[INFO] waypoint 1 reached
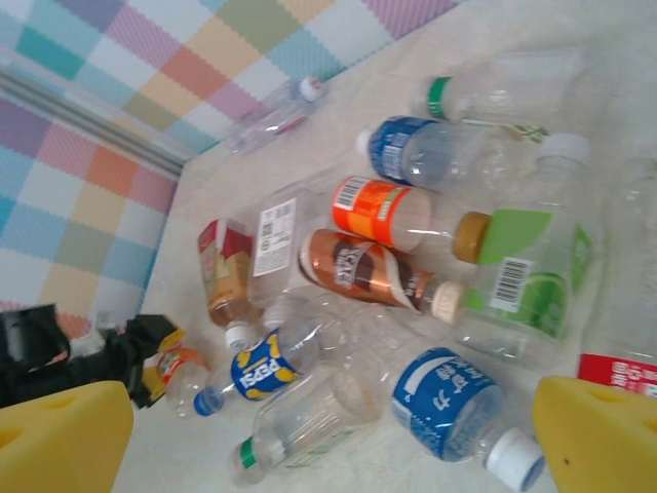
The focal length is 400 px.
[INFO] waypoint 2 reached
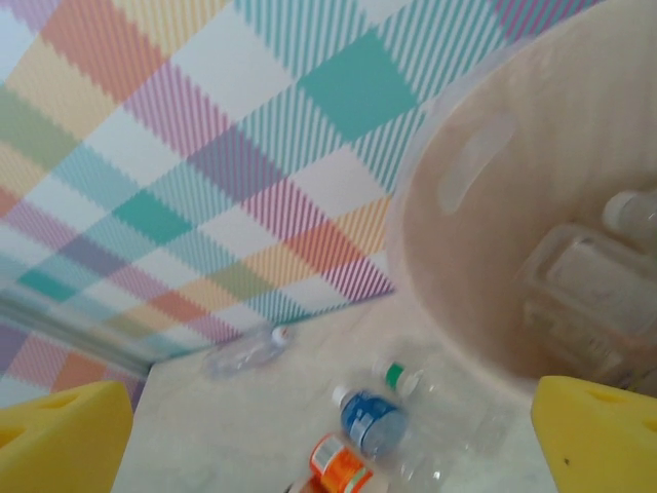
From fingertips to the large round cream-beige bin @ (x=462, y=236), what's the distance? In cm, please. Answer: 23.6
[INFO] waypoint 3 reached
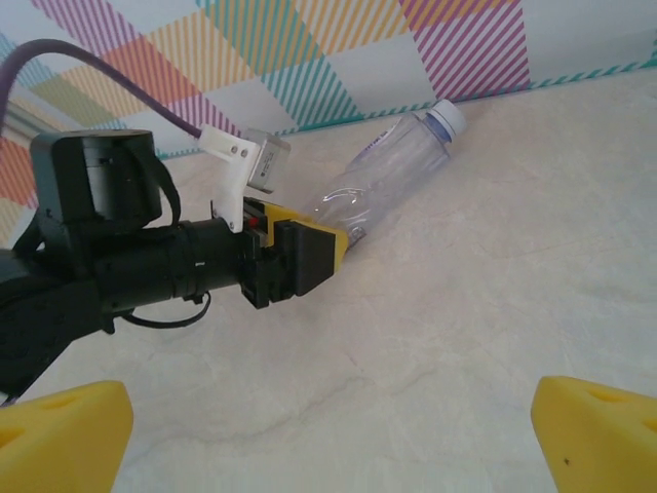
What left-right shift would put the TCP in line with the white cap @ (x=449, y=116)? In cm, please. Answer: right by 10.9
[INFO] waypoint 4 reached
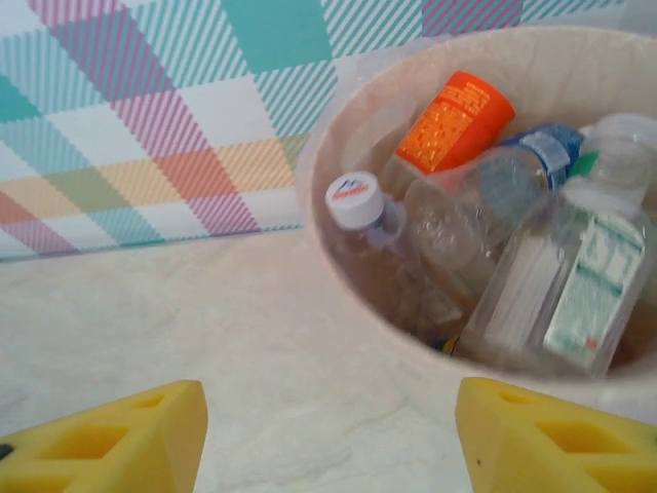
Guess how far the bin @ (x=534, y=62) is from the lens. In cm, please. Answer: 30.6
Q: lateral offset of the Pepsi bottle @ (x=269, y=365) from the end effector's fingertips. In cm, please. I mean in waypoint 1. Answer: left by 5.4
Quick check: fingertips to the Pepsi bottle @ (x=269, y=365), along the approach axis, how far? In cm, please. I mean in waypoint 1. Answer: 22.7
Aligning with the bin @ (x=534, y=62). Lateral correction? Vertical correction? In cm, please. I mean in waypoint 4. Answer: right by 15.9 and up by 6.5
